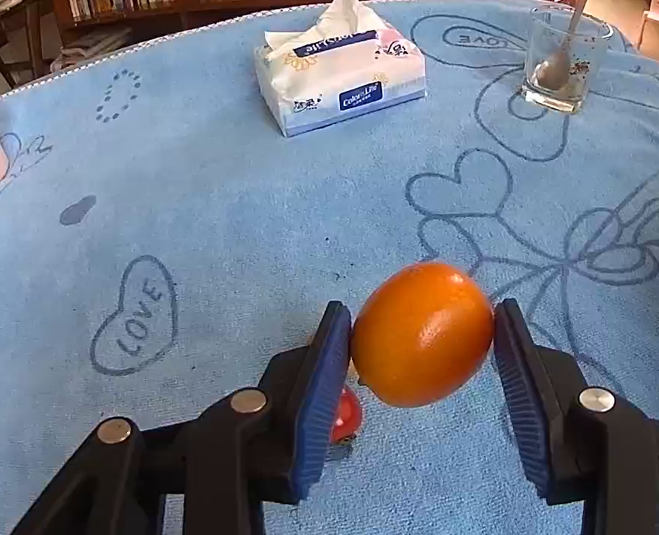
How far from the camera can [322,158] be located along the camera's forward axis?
32.0 cm

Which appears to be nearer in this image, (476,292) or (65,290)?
(476,292)

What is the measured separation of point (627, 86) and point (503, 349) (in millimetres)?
370

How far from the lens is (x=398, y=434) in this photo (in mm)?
195

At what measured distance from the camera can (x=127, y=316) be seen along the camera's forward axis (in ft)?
0.84

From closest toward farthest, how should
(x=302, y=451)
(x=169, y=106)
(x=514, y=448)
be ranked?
1. (x=302, y=451)
2. (x=514, y=448)
3. (x=169, y=106)

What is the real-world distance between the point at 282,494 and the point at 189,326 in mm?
188

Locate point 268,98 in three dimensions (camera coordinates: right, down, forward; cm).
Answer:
(-5.4, -13.7, 36.2)

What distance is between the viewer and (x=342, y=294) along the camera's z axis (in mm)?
248

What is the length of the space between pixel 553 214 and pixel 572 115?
11.9cm

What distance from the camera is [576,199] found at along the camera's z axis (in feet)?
0.87

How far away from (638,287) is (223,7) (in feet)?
4.81

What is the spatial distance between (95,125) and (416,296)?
407 millimetres

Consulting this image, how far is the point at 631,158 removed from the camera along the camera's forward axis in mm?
278

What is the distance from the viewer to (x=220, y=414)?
80 millimetres

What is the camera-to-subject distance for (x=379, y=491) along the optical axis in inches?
7.07

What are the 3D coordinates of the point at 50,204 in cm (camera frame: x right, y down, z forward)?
(-23.2, -4.0, 32.8)

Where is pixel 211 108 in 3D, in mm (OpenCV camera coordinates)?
(-109, -136, 387)

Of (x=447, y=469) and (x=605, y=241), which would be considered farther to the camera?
(x=605, y=241)

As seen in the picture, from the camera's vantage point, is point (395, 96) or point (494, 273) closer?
point (494, 273)

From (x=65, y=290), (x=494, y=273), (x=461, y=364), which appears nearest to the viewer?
(x=461, y=364)

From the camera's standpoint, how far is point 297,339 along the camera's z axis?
234 millimetres

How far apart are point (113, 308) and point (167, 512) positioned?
135 mm
